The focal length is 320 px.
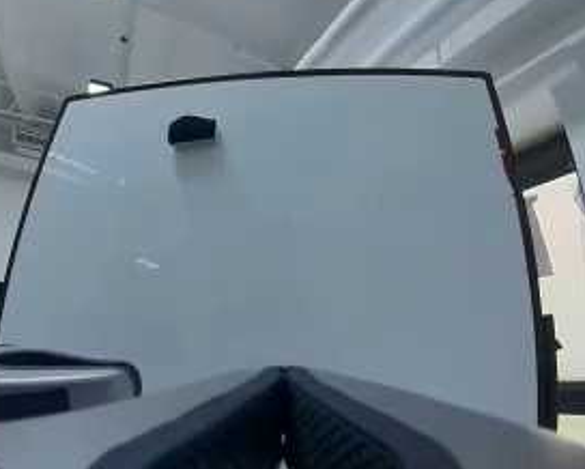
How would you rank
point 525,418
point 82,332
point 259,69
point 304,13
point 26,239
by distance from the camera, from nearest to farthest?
point 525,418
point 82,332
point 26,239
point 304,13
point 259,69

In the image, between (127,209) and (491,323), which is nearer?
(491,323)

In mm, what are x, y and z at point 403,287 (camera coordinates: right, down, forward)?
(202, 98, 575)

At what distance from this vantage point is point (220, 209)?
65.8 centimetres

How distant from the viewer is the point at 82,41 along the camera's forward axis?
231.3cm

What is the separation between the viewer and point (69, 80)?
277.9cm

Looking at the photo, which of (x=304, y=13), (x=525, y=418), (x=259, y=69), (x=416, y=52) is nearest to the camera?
(x=525, y=418)

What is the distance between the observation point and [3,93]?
2.854 meters

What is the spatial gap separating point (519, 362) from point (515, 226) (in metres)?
0.260

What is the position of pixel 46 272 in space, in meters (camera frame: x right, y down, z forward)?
(-0.586, 0.098, 0.662)

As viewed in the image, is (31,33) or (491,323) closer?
(491,323)

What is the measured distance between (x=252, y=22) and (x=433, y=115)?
2109 millimetres

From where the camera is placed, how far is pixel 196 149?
70.8 cm

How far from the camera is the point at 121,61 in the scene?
2559mm

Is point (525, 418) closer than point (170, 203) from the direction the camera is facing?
Yes

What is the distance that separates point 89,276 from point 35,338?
0.209m

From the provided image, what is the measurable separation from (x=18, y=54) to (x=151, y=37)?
1598 millimetres

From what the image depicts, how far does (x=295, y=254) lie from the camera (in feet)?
2.016

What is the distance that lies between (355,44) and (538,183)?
85.0cm

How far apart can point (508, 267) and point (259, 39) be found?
248.8cm

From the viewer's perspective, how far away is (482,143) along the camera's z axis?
637 mm

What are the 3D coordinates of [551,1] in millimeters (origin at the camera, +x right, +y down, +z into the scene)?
(807, -700, 696)

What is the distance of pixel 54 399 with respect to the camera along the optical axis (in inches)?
5.11
